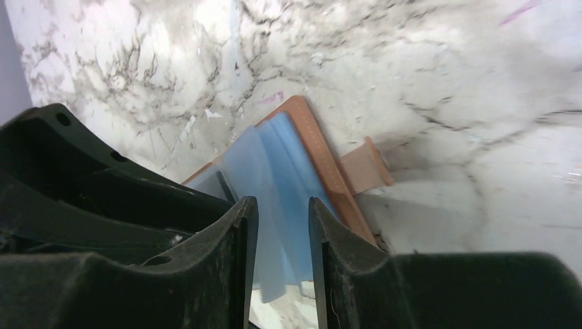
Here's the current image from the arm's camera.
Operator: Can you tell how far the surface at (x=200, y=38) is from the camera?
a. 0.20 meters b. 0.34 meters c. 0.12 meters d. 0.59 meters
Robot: a
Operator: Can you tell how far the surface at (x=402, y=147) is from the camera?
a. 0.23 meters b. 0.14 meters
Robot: b
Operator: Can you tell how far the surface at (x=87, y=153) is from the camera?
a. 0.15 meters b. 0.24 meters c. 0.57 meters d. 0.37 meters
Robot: a
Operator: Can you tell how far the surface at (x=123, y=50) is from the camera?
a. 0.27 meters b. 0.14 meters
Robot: a
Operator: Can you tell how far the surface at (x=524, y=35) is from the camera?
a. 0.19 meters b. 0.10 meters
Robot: b
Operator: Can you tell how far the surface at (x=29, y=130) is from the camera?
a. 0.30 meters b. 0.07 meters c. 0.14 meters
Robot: c
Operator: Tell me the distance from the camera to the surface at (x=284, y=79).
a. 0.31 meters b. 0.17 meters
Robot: b
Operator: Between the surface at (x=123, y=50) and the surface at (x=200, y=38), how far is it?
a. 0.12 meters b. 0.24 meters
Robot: a
